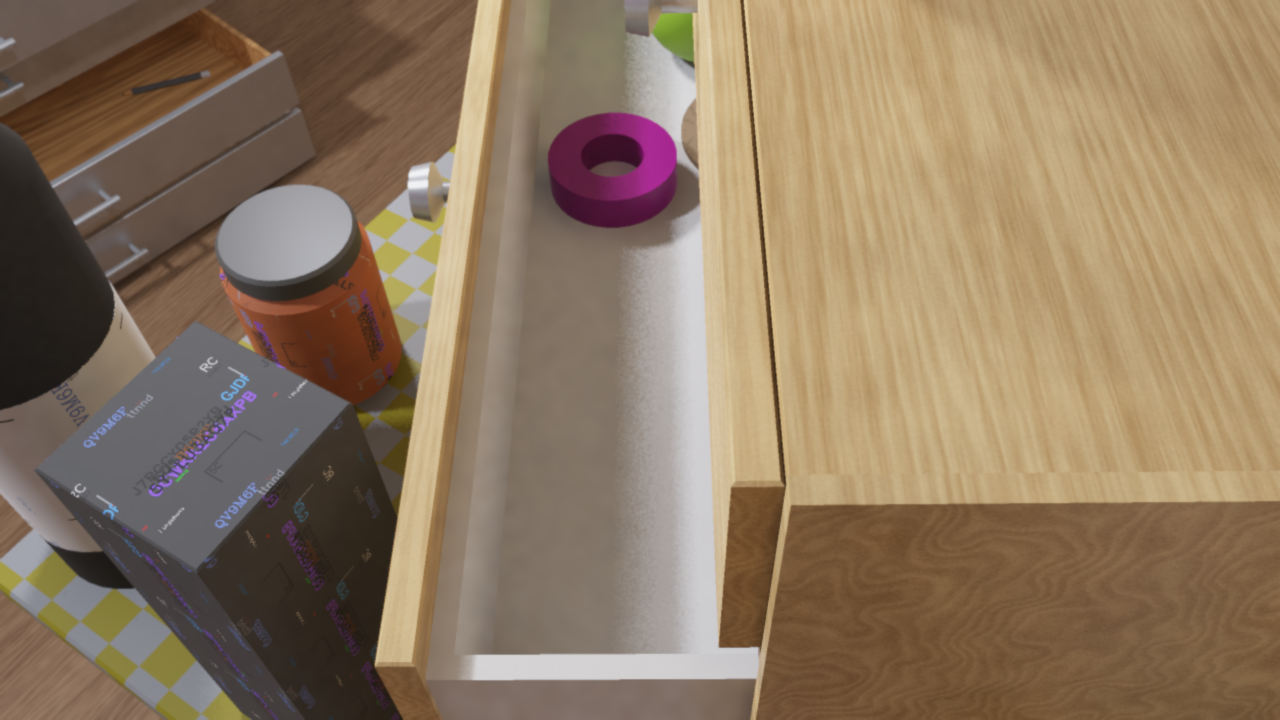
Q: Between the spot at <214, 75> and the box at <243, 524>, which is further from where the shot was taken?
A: The spot at <214, 75>.
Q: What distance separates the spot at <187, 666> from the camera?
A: Roughly 54 cm.
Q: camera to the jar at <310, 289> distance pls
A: Roughly 55 cm.
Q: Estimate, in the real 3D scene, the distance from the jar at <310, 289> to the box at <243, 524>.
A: Roughly 23 cm.
